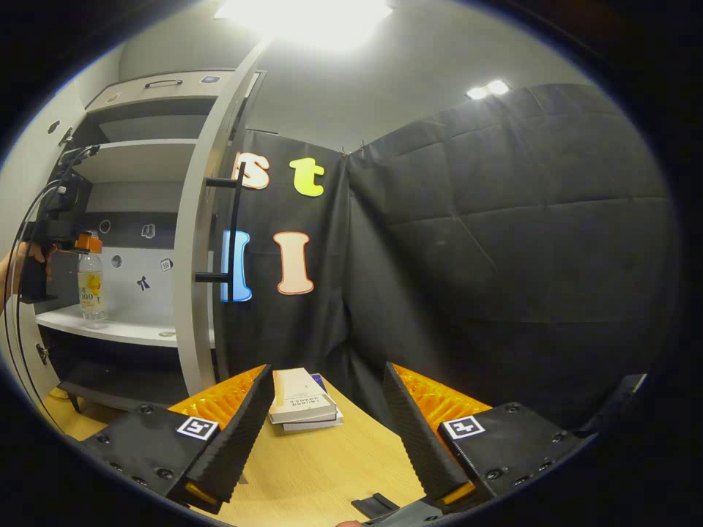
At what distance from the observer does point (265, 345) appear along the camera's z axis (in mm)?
914

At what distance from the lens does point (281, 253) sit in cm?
100.6

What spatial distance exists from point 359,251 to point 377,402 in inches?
31.75

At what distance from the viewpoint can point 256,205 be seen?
0.951 meters

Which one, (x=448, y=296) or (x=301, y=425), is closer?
(x=301, y=425)

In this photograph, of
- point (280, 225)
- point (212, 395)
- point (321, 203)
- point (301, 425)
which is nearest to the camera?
point (212, 395)

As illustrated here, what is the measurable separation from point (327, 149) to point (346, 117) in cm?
30.8

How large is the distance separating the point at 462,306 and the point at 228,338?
0.907 m

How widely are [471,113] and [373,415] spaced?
1547 millimetres

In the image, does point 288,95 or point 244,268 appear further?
point 288,95

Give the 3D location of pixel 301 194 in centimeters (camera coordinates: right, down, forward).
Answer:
(-24.6, -39.8, 111.3)

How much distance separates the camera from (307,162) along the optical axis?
3.818 feet

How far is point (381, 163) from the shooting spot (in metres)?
1.087

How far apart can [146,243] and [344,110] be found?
138.8 centimetres

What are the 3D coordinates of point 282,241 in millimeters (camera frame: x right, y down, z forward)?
(-309, -115, 1012)

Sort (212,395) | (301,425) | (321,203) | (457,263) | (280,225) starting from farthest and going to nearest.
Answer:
(321,203) > (280,225) > (457,263) > (301,425) > (212,395)

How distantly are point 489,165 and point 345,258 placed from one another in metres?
0.838

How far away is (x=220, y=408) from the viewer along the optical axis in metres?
0.080

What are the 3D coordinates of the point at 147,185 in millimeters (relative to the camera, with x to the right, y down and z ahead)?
(-624, -287, 480)

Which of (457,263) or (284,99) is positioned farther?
(284,99)

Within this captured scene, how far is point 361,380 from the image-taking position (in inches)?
37.77

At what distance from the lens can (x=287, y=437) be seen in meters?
0.494

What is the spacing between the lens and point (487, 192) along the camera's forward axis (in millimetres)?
687
